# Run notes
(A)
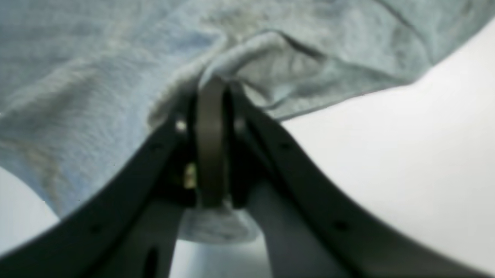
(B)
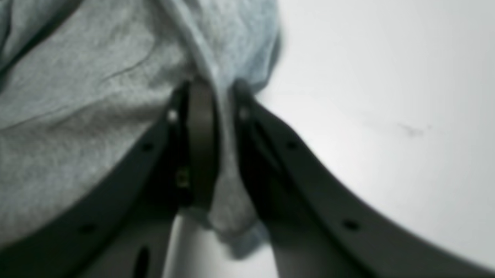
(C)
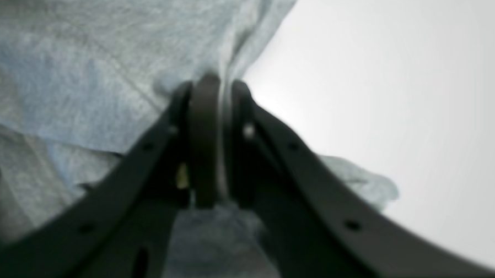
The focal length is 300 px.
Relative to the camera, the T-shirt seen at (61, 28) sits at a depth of 5.9 in.
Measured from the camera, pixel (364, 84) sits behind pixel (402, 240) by 5.9 in.
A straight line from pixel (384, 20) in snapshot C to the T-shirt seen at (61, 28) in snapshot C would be 7.9 in long.
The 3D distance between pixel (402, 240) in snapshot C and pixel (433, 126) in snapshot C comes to 7.2 in.
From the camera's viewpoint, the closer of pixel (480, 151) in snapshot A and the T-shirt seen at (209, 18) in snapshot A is pixel (480, 151) in snapshot A.
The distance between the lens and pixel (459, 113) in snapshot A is 4.5 in.
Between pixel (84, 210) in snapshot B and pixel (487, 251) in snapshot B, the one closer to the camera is pixel (84, 210) in snapshot B.
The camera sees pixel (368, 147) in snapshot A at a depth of 4.9 in.
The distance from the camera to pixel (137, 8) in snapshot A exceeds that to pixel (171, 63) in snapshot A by 1.0 in.
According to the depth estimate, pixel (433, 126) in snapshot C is 8.3 in from the camera.
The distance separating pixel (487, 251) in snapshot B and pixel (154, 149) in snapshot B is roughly 4.4 in.
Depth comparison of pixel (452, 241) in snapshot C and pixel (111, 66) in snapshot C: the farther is pixel (452, 241) in snapshot C.
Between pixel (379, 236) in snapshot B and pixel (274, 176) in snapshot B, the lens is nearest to pixel (379, 236) in snapshot B.
